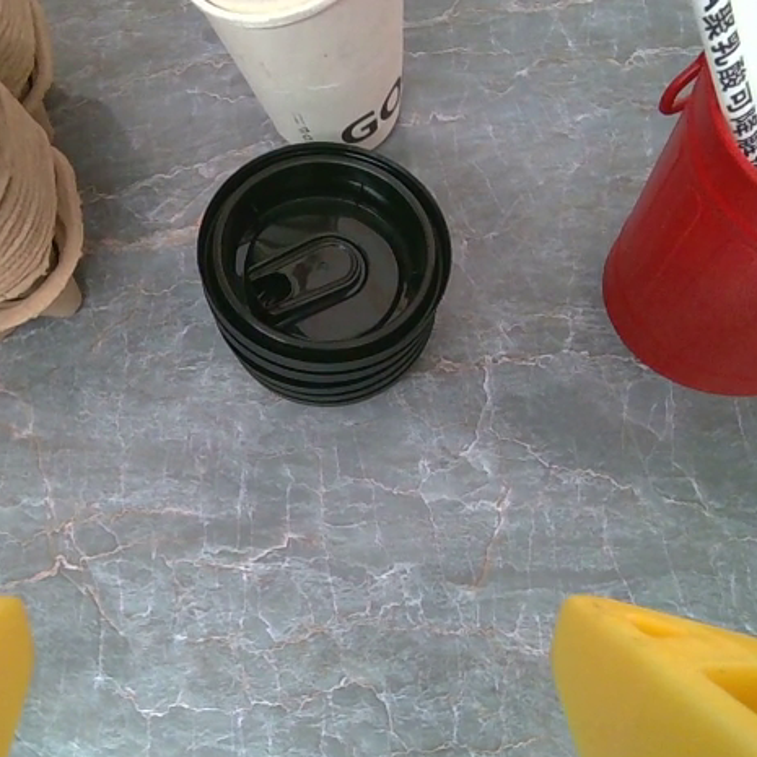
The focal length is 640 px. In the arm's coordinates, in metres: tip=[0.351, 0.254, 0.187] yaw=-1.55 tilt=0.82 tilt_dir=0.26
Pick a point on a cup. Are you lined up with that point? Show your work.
Cup: at (319, 61)
Where the gripper would land if it went straight down: (393, 613)
Gap right in the image ~ -0.010 m
Gap up in the image ~ 0.195 m
Image right, in the arm's axes = (cos(yaw), sin(yaw)) = (cos(-1.55), sin(-1.55)) = (0.021, -1.000)
Image up, in the arm's axes = (-sin(yaw), cos(yaw)) = (1.000, 0.021)
Move = gap right * image right + gap up * image up = -0.010 * (0.021, -1.000) + 0.195 * (1.000, 0.021) = (0.195, 0.014) m
Goal = tip + move = (0.351, 0.254) + (0.195, 0.014) = (0.546, 0.268) m
Distance to move = sqrt(0.195**2 + 0.014**2) = 0.196 m
Lined up (within 0.02 m)? 0.196 >= 0.02, so no
